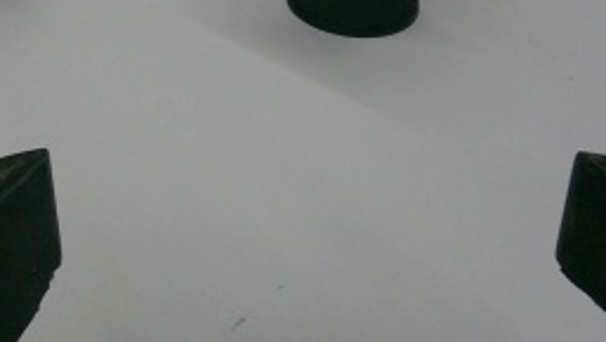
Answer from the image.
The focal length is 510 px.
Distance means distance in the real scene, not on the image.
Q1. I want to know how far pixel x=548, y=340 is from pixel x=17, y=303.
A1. Roughly 16.9 cm

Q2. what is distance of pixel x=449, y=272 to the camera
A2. Roughly 19.6 cm

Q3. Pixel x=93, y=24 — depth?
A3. Roughly 28.3 cm

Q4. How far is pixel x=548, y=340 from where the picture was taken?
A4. Roughly 18.2 cm

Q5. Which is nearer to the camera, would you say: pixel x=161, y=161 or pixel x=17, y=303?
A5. Pixel x=17, y=303

